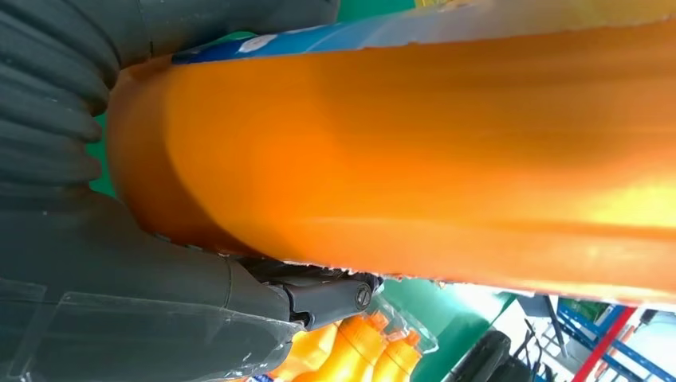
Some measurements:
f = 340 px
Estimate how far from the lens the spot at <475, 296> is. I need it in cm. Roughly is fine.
Approximately 60 cm.

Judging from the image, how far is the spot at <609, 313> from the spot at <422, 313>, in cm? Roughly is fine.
~235 cm

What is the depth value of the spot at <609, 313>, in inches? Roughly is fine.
Roughly 84 in from the viewpoint.

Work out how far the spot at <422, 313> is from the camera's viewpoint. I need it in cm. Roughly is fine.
That's 50 cm.

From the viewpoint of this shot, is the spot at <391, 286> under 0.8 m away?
Yes.

